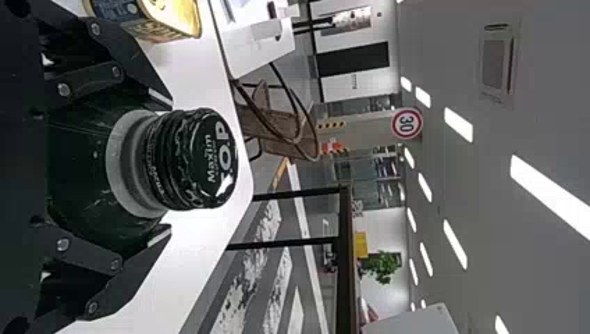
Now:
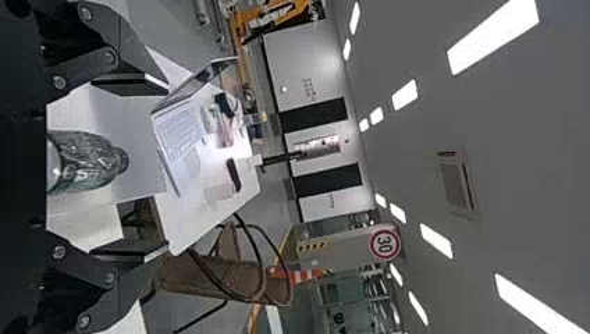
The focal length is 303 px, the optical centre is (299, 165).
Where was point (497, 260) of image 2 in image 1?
[517, 144]
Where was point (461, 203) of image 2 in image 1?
[496, 85]
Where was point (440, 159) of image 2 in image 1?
[486, 34]
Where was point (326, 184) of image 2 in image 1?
[350, 63]
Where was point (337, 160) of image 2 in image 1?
[365, 37]
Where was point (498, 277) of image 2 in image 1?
[515, 158]
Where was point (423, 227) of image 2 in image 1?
[447, 111]
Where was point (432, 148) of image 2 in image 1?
[481, 20]
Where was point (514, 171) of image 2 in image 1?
[572, 46]
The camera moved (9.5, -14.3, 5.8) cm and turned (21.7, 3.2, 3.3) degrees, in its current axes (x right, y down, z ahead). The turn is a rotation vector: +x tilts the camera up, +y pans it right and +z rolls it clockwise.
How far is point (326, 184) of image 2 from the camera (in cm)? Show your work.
Same point in image 1: (350, 63)
Lens distortion: small
With the camera's turn undone = (350, 63) rotated by (-21.7, -3.2, -3.3) degrees = (328, 180)
Shift in y = 180 − 184 = -4 px, too small to triangulate
Estimated depth ≈ 972.9 cm
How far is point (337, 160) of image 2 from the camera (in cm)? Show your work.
Same point in image 1: (365, 37)
Lens distortion: small
With the camera's turn undone = (365, 37) rotated by (-21.7, -3.2, -3.3) degrees = (339, 156)
Shift in y = 156 − 160 = -4 px, too small to triangulate
Estimated depth ≈ 966.8 cm
